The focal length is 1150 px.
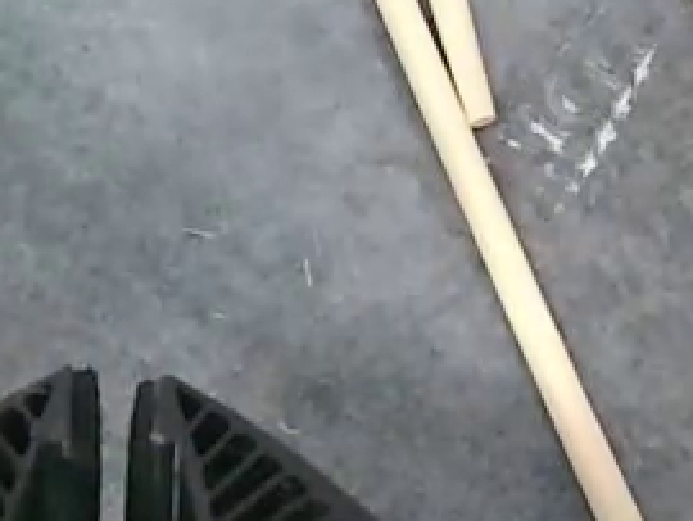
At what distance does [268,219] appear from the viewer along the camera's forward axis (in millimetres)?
175

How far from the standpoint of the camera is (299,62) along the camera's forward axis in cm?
18.0

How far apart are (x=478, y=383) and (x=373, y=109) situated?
0.146ft

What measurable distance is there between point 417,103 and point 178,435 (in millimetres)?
78

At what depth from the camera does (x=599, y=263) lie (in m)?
0.181

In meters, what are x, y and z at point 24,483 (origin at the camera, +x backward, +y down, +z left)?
(-0.109, 0.022, 0.031)

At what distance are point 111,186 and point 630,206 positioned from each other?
0.079 metres

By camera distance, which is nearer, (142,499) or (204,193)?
(142,499)

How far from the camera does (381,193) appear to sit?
0.178 m

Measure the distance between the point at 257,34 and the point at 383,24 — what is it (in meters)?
0.020

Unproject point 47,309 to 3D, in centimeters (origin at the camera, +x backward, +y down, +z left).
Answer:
(-16.8, 0.7, 4.4)

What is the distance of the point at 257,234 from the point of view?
0.174 metres

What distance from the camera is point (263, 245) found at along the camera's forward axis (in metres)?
0.174

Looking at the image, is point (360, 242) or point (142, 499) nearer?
point (142, 499)

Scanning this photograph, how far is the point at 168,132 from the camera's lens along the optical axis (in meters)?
0.175

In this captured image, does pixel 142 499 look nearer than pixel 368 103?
Yes

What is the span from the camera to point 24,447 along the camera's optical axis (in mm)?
120

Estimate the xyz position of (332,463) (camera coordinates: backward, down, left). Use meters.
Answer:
(-0.170, 0.029, 0.002)

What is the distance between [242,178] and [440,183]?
30mm

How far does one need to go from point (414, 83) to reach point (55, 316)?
2.56 inches

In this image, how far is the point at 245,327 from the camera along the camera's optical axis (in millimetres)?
172
